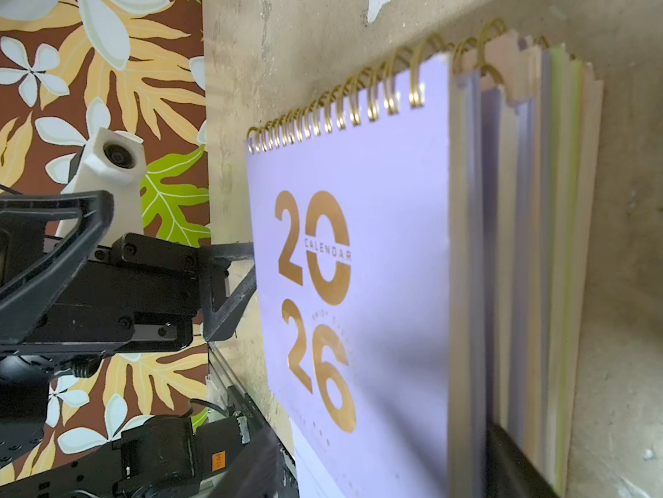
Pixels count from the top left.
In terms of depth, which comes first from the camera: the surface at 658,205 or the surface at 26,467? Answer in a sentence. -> Of the surface at 658,205 and the surface at 26,467, the shallower in depth is the surface at 658,205.
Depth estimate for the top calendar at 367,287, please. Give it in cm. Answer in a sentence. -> The top calendar at 367,287 has a depth from the camera of 9.9 cm.
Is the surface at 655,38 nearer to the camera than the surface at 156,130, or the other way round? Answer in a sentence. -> From the camera's viewpoint, the closer of the surface at 156,130 and the surface at 655,38 is the surface at 655,38.
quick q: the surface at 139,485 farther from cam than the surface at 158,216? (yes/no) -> No
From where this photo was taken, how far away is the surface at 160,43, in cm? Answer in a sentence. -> The depth of the surface at 160,43 is 72.4 cm.
